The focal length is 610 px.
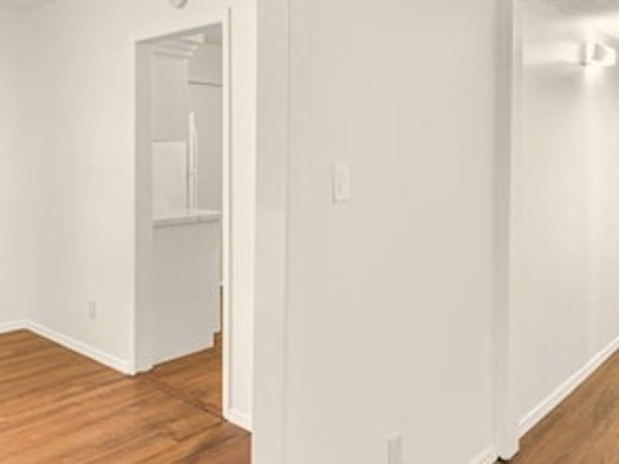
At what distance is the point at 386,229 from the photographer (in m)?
2.24

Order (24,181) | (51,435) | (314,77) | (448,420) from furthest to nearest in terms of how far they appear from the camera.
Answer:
(24,181) > (51,435) > (448,420) > (314,77)

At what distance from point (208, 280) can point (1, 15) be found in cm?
273

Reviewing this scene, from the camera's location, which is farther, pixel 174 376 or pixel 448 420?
pixel 174 376

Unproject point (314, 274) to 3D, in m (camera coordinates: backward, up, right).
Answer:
(-1.95, -0.12, 0.01)

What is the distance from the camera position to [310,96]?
184cm

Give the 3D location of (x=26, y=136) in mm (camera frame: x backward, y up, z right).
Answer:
(-4854, 792, -2335)

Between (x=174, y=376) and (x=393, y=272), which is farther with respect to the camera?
(x=174, y=376)

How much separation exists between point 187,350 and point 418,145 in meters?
2.70

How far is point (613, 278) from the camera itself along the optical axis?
4.65m

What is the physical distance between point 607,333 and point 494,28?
2730mm

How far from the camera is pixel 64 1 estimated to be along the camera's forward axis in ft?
14.2

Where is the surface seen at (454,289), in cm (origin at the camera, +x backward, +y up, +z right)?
(-269, -23, 61)

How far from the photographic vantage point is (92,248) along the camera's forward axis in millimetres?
4315

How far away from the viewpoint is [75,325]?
453 cm

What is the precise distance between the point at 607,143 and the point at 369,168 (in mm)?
2945

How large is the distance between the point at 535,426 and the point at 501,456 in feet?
1.54

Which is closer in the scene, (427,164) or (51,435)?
(427,164)

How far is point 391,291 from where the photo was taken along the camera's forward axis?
2296mm

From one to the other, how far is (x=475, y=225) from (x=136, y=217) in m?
2.18

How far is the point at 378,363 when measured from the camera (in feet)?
7.44

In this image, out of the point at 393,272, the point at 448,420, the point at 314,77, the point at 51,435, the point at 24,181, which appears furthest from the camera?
the point at 24,181

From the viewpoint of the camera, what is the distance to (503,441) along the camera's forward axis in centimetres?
306
